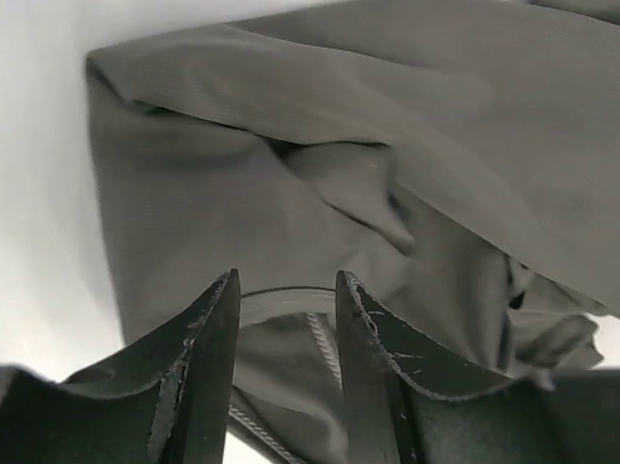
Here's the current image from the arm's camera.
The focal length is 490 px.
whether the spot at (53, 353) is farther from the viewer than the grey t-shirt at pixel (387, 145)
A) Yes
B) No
A
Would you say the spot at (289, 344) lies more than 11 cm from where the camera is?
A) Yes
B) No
A
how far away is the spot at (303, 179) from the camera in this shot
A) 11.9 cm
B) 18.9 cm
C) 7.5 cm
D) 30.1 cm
B
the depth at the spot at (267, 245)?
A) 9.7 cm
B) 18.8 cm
B
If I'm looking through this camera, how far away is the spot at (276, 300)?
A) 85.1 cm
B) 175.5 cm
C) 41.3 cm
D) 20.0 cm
D
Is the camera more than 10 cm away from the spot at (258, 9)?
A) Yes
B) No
A
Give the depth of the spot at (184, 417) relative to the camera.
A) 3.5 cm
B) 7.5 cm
B
